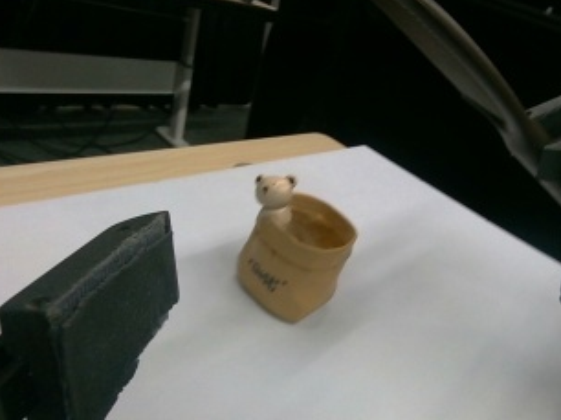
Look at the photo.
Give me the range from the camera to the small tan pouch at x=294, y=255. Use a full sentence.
In this image, the depth of the small tan pouch at x=294, y=255 is roughly 28.5 centimeters.

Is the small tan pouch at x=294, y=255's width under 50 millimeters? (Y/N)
N.

